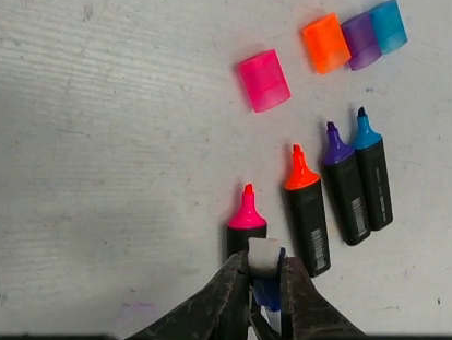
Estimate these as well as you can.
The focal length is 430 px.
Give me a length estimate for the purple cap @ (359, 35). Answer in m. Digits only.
0.032
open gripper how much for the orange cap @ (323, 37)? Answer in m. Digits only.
0.024
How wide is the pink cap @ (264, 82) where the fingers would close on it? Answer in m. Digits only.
0.025
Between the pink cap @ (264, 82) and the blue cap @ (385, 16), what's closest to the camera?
pink cap
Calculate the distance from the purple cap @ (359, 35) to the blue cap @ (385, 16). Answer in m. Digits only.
0.028
